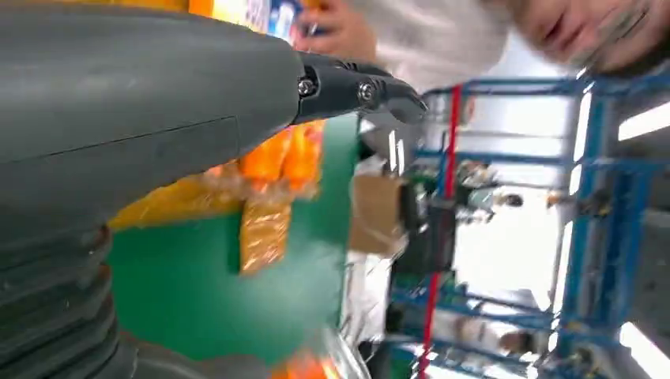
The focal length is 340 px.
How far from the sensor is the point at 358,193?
0.806m

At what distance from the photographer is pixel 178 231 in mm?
354

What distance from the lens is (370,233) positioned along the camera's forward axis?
811 millimetres

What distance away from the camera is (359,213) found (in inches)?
31.96

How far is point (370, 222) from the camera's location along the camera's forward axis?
81.0 cm

